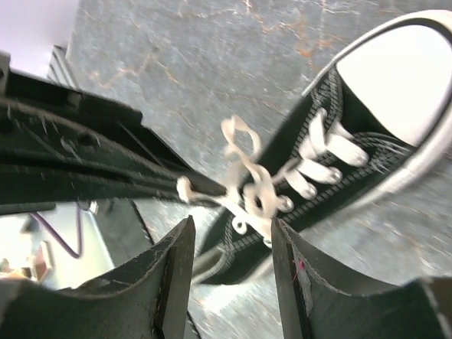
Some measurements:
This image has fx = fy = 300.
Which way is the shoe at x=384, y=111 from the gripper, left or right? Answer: right
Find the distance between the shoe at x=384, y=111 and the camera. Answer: ~15.6 centimetres
